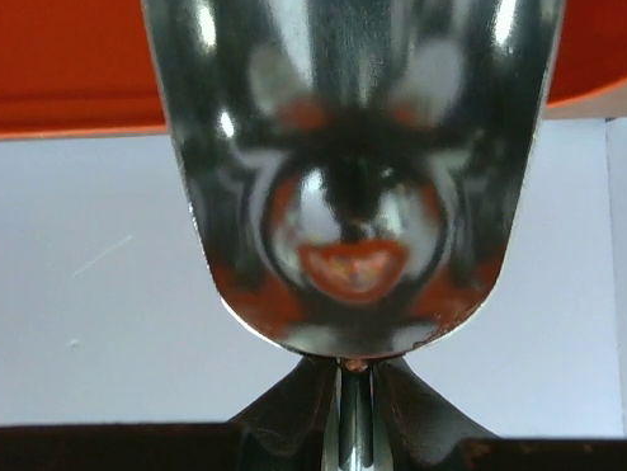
- How far do you reckon the surface at (x=413, y=338) is from the surface at (x=437, y=185)?
- 32 mm.
- Tell me the distance from the viewpoint to the surface at (x=413, y=338).
- 100 mm.
- How far away from the viewer does the surface at (x=180, y=362) sit?
- 475 mm.
- The surface at (x=604, y=326): less than 300 mm from camera? (yes/no)
- No.
- How far does the camera sit from the surface at (x=612, y=254)?
- 550 mm.
